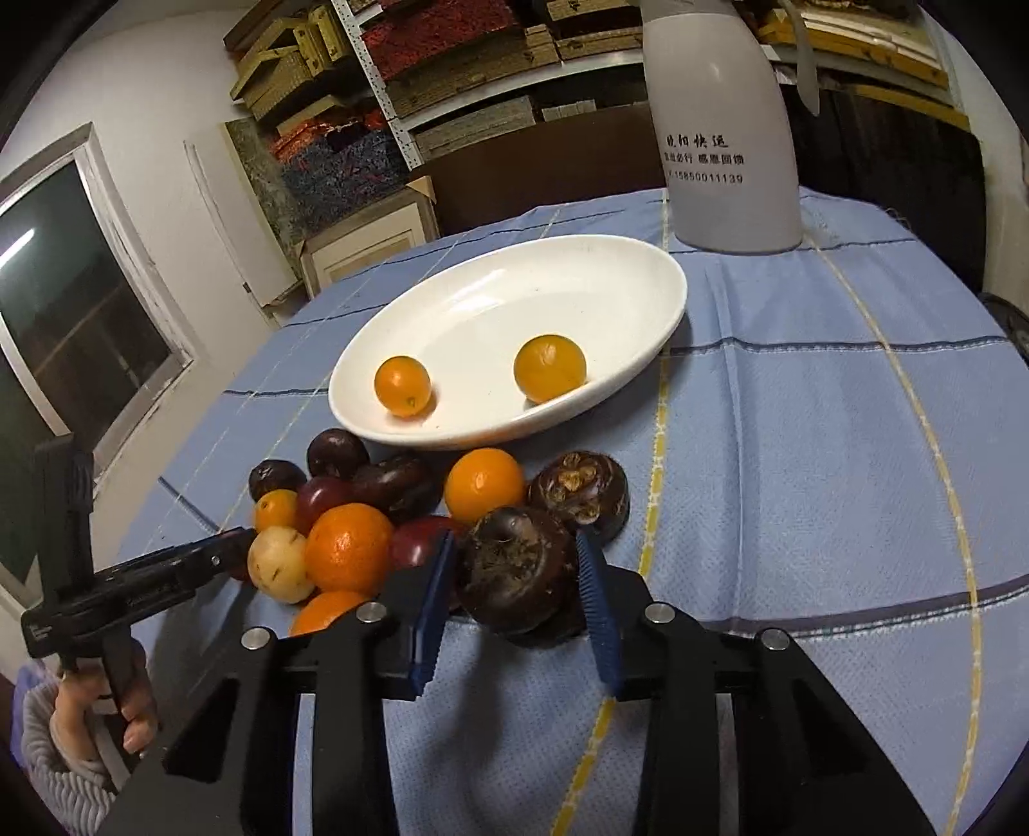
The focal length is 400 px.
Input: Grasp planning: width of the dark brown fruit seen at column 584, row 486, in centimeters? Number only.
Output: 3.9
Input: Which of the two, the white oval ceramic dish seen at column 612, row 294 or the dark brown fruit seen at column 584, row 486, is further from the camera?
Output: white oval ceramic dish
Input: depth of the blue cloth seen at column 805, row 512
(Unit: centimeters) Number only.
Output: 12.9
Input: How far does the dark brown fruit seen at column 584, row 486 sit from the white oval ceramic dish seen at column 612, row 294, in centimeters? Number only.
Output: 18.7
